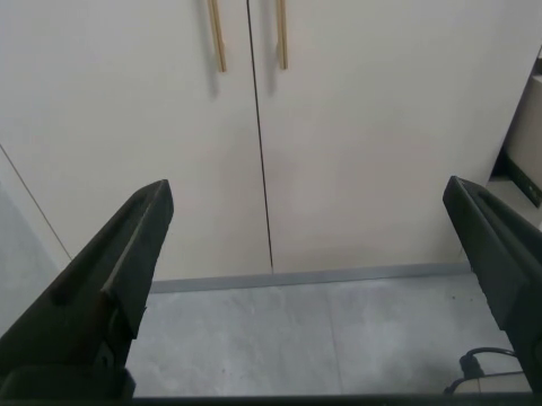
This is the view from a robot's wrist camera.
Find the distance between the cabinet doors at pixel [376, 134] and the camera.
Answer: 60.1 cm
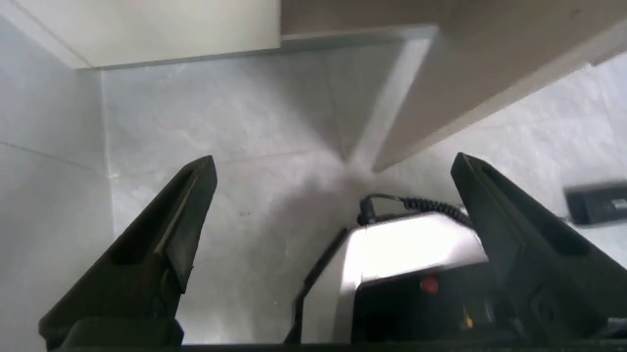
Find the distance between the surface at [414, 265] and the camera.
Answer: 53.5 cm
